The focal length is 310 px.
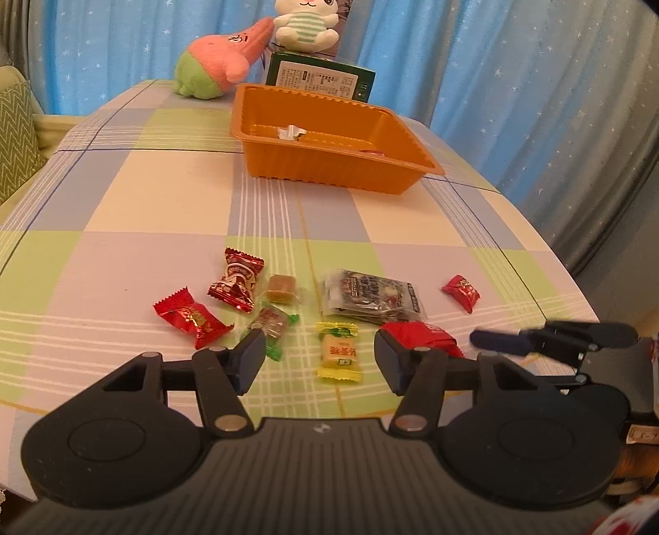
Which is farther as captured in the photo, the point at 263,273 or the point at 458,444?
the point at 263,273

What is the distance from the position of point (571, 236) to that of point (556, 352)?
1.30m

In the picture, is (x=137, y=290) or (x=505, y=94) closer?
(x=137, y=290)

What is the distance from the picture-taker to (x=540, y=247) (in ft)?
1.46

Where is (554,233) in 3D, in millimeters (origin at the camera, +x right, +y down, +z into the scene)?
(951, -112, 991)

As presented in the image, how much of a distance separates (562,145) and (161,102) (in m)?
1.28

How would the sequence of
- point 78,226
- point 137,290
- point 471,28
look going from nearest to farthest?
point 137,290 < point 78,226 < point 471,28

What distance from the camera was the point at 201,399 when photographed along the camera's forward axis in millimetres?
68

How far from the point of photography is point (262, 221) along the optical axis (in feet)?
1.00

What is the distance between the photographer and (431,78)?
0.74 metres

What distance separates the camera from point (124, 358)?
6.58 inches

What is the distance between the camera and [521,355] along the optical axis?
0.655ft

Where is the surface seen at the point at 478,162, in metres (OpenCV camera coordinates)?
(0.534, -0.333, 0.913)

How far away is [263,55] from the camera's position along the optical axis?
0.59 metres

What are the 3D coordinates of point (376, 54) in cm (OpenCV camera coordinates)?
(16.9, -63.2, 77.9)

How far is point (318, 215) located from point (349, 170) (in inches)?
2.97

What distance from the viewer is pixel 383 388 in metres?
0.20

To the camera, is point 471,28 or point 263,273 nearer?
point 263,273

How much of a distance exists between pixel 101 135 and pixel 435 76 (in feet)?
2.72

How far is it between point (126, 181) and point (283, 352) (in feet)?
0.87

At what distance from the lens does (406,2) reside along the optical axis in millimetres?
650

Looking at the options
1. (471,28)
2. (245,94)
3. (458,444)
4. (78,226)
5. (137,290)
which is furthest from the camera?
(471,28)

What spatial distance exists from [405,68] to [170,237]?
2.842 ft
